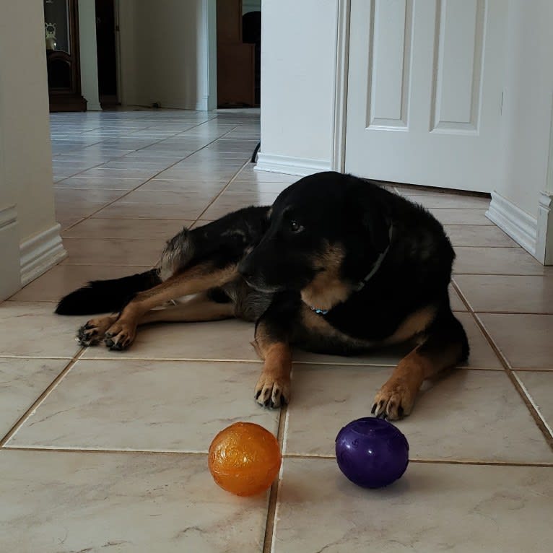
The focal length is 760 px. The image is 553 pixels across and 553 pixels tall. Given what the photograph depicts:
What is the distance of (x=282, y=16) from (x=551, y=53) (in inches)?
93.0

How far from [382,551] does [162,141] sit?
6569mm

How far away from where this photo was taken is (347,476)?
1.24 metres

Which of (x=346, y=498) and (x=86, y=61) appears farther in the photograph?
(x=86, y=61)

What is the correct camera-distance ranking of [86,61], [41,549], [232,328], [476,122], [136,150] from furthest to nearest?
1. [86,61]
2. [136,150]
3. [476,122]
4. [232,328]
5. [41,549]

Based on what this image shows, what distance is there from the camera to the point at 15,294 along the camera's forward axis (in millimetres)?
2389

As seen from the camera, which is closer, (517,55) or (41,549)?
(41,549)

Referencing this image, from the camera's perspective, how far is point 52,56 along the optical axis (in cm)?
1136

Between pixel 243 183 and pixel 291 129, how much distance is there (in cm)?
65

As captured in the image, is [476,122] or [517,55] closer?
[517,55]

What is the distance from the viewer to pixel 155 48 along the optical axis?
13031 millimetres

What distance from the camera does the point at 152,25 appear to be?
12.9m

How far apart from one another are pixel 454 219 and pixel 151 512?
110 inches

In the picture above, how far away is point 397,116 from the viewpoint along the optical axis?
436 centimetres

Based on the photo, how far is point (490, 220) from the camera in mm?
3650

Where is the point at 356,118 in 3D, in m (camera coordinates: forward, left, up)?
(4.54, -0.47, 0.94)

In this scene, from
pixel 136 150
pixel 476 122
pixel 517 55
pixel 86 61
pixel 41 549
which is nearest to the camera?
pixel 41 549

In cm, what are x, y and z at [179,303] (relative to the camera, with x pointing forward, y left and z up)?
(221, 28, -8)

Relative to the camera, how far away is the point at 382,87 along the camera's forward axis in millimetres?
4383

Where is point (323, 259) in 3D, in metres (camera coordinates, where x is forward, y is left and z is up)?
(1.66, -0.10, 0.04)

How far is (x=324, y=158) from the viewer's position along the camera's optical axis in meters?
4.85

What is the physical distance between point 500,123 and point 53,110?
30.1 feet

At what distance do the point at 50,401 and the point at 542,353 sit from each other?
118cm
